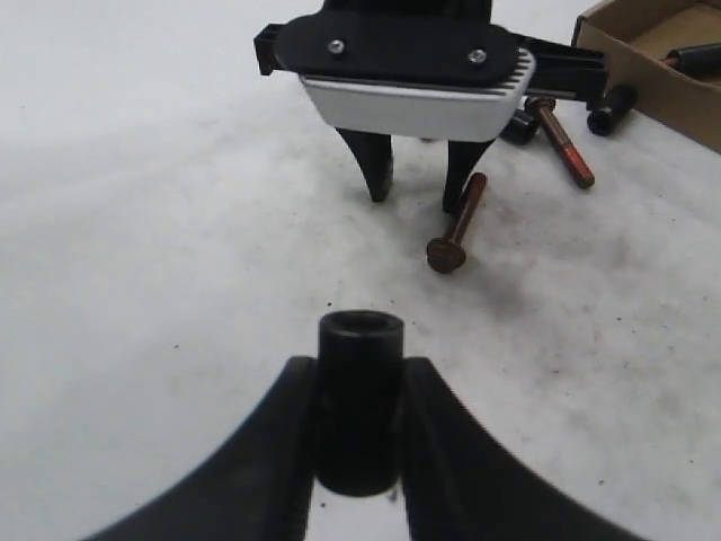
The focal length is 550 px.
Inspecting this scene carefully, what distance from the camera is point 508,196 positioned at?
0.319 m

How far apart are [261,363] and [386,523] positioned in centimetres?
8.9

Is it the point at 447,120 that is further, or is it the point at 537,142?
the point at 537,142

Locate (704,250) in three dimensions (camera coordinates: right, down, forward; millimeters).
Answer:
(177, 3, 288)

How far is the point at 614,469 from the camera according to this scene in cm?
22.2

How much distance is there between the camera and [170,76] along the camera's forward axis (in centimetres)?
41.3

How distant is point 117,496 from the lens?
0.737 ft

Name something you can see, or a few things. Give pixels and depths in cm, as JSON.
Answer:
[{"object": "loose black sleeve", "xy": [614, 107], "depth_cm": 34.1}]

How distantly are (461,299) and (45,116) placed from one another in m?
0.316

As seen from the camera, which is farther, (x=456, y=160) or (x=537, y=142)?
(x=537, y=142)

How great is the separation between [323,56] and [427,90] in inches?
1.41

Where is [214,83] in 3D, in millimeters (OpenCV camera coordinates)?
(-106, -117, 404)

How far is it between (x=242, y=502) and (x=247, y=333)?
0.207 metres

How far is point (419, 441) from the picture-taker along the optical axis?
0.309 ft

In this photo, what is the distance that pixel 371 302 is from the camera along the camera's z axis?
0.277m

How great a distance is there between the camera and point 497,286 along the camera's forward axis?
28.0 centimetres

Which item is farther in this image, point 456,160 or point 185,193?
point 185,193

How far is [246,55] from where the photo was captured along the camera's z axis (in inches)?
16.77
